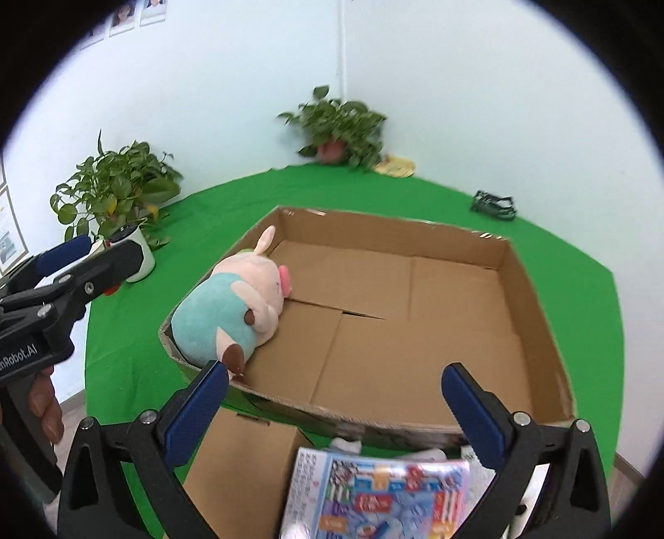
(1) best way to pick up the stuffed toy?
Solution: Grip it gently around its soft body and lift it straight up out of the box.
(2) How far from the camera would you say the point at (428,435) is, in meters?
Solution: The distance between the lens and the point at (428,435) is 0.156 metres.
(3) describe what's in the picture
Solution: A plush pig lies in an open cardboard box on a green-covered surface, with potted plants behind it and black and blue gripper jaws in the foreground.
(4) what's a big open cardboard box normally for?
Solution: It's used for storing, packing or carrying things.
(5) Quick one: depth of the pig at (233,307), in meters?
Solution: The pig at (233,307) lies at roughly 0.237 metres from the camera.
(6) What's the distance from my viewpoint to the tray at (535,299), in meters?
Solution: The distance between the lens and the tray at (535,299) is 0.252 metres.
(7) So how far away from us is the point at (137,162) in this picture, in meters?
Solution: The distance between the lens and the point at (137,162) is 0.528 metres.
